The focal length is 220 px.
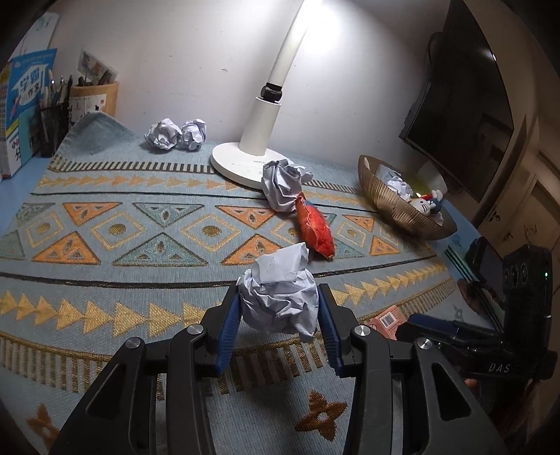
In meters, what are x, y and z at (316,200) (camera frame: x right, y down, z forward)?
(0.065, -0.055, 0.347)

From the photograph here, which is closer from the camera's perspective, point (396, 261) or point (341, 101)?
point (396, 261)

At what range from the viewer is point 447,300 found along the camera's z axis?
25.9 centimetres

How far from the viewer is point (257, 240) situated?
0.742 feet

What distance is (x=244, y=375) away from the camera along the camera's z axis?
12.0 cm

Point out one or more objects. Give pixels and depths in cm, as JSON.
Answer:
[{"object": "crumpled paper ball", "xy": [280, 294], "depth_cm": 10.2}, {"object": "gold woven basket", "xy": [402, 213], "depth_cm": 31.4}, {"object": "patterned rug", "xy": [104, 245], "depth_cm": 15.0}, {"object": "red snack bag", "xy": [315, 228], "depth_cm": 22.6}, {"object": "pink box", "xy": [386, 316], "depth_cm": 17.2}]

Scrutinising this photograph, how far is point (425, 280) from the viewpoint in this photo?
0.279 metres

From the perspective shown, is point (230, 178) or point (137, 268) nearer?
point (137, 268)

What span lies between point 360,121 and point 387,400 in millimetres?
553

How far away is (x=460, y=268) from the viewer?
0.362 meters

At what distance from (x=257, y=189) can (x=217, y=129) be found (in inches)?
7.09

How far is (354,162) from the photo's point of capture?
1.747 ft

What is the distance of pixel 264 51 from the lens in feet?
0.955

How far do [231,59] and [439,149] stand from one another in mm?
566

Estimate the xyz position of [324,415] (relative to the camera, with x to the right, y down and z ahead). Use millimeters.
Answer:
(34, 129, 109)

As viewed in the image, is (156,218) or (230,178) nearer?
(156,218)

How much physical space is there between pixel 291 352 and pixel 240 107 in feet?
1.324

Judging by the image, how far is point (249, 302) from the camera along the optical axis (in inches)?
4.10
